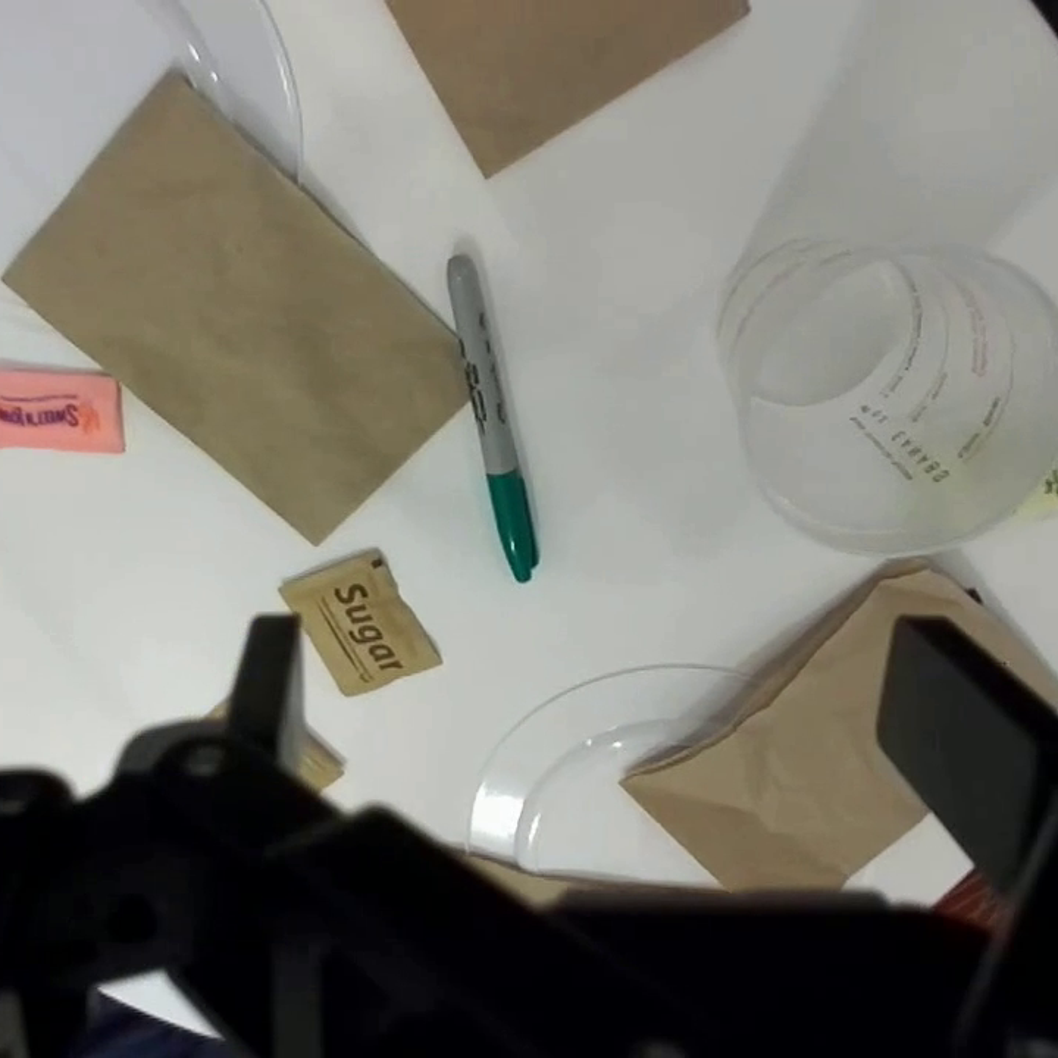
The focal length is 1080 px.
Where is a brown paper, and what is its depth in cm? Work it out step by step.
Pixel: (185, 269)
Edge pixels: (86, 174), (401, 465)
Size in the image = sqrt((401 - 86)^2 + (465 - 174)^2) = 429 px
True size: about 16.1 cm
Distance = focal length * true size / size in the image = 1080 * 16.1 / 429 = 40.5 cm
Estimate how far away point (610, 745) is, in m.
0.485
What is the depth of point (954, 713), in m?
0.139
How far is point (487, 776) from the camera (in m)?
0.497
